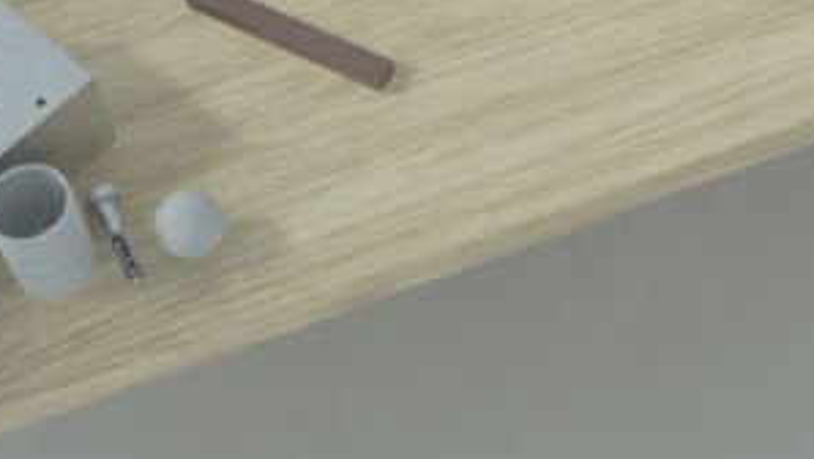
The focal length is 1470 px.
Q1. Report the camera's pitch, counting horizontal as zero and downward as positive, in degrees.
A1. ~60°

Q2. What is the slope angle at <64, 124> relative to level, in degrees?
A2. ~89°

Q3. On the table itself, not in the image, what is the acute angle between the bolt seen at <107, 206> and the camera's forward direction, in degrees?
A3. ~22°

